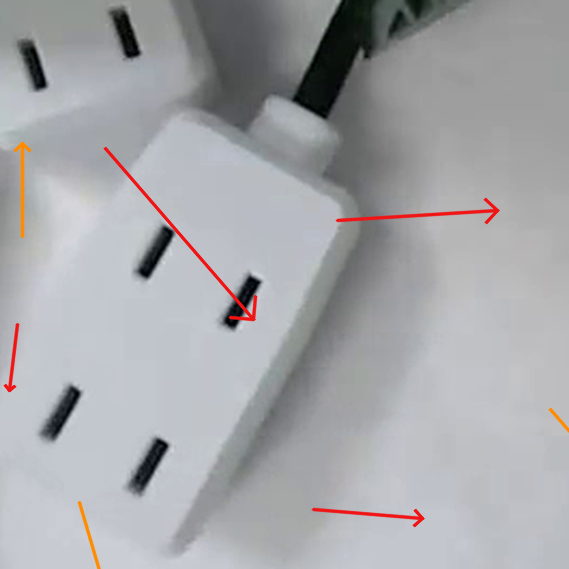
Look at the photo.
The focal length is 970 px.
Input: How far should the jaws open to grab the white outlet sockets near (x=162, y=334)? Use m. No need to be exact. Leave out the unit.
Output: 0.03
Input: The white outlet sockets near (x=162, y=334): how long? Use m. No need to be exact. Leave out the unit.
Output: 0.05
